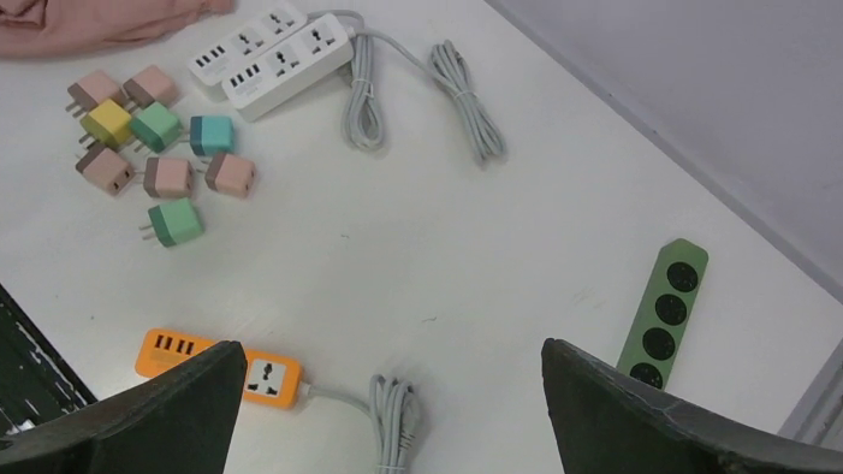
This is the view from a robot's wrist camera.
estimated width of the free white outlet located at [275, 75] (inches) = 2
the free white outlet located at [275, 75] distance from lens (inches) = 24
the orange socket strip depth estimate (inches) = 20
the free white outlet located at [275, 75] long side (inches) = 6
